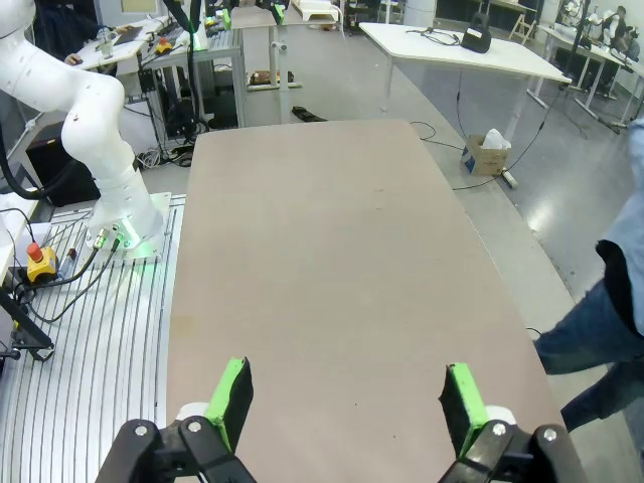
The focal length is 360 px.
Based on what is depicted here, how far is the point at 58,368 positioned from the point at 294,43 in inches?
177.72

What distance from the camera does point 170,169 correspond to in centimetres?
221.6

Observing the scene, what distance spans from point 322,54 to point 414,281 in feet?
12.92

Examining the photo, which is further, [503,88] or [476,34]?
[503,88]

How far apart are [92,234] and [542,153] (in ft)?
10.32

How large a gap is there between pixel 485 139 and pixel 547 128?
1.40 meters

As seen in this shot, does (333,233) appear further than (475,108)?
No

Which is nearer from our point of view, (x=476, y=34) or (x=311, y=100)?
(x=476, y=34)

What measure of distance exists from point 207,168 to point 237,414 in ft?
2.61

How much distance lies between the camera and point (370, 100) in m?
2.95

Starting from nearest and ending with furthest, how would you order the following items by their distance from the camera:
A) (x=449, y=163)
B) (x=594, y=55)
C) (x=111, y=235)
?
(x=111, y=235) < (x=449, y=163) < (x=594, y=55)

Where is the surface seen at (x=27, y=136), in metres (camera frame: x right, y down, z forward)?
(-3.503, -1.408, 3.091)

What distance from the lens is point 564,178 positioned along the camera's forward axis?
2352 millimetres

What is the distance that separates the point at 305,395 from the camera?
18.99 inches

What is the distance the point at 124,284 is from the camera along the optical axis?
76.2 centimetres

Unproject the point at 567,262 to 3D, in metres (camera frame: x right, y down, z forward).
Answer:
(1.463, 0.046, 1.789)

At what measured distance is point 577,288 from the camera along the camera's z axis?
5.468 ft

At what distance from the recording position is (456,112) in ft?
9.52

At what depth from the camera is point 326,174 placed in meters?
0.80

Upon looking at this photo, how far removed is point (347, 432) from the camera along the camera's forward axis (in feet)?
1.47

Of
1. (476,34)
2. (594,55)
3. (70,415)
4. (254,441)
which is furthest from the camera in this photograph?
(594,55)

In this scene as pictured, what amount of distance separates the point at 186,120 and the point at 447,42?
5.870 ft

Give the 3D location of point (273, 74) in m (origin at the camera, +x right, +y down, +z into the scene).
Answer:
(-0.441, -1.646, 2.993)
